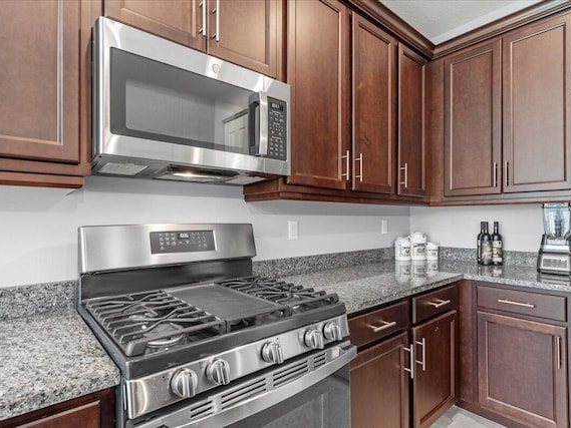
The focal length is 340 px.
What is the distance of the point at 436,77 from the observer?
2.49m

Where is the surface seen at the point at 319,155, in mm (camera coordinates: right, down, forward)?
(168, -290, 1720)

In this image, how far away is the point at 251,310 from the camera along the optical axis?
3.69 feet

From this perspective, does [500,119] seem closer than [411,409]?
No

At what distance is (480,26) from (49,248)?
2.83 m

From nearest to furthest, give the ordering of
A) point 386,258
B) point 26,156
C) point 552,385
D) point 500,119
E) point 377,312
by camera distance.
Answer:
point 26,156 < point 377,312 < point 552,385 < point 500,119 < point 386,258

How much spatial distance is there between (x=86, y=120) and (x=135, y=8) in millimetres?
422

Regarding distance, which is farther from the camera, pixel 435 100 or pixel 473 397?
pixel 435 100

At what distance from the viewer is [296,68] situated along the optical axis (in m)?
1.61

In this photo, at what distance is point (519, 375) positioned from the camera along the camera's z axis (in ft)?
6.35

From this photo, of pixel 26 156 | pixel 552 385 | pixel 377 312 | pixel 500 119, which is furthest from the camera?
pixel 500 119

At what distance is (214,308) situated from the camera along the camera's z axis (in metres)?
1.18

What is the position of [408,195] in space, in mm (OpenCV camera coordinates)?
(811, -119, 2303)

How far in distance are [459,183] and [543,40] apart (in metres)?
0.92

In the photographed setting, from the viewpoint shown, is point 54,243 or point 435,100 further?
point 435,100

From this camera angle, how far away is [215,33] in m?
1.31

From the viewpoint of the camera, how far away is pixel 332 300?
131 centimetres

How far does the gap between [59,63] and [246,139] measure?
67 centimetres

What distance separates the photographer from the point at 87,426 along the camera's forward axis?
0.75 m

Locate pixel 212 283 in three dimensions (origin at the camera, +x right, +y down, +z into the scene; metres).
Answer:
(-0.34, 0.32, 1.56)

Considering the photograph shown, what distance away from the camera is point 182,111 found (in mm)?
1212

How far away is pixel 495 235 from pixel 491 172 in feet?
1.60

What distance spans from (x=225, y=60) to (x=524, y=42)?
6.20 ft
